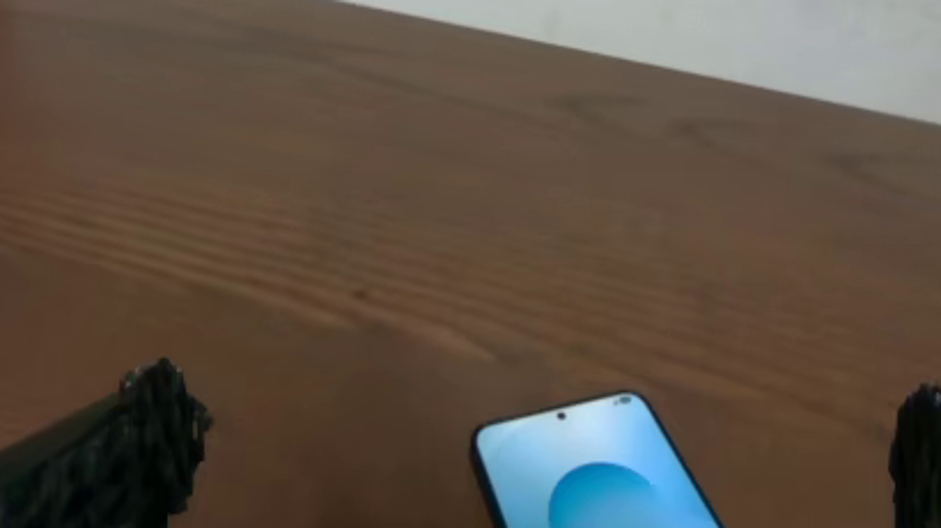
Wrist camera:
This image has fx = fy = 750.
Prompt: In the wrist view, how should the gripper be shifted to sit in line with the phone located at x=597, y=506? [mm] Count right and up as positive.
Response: 19, -148

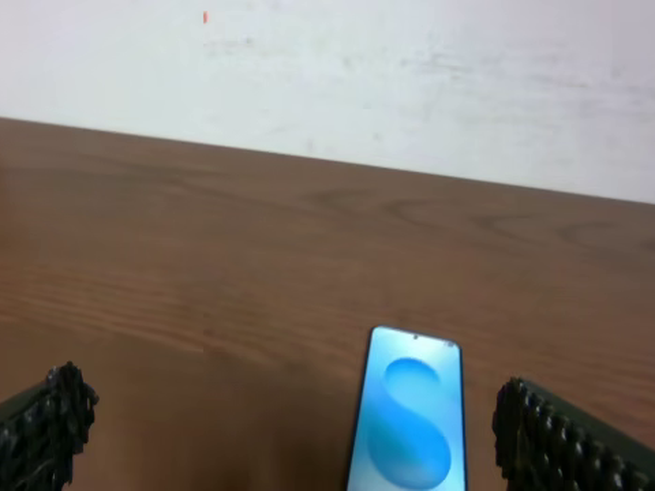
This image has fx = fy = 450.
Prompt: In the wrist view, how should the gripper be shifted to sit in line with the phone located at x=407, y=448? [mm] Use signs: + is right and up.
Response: 76, -176

